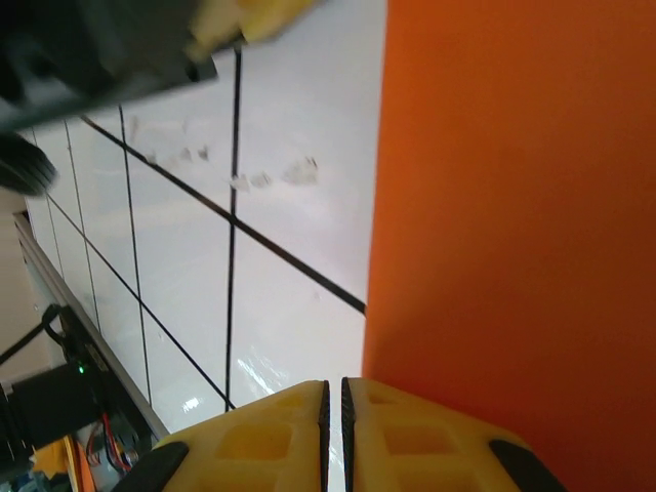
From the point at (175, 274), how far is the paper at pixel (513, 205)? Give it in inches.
6.9 in
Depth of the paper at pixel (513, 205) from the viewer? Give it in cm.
7.4 cm
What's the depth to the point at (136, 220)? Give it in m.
0.226 m
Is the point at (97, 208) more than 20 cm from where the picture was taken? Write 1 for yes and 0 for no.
1
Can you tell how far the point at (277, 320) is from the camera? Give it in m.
0.151 m
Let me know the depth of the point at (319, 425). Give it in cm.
7.0 cm
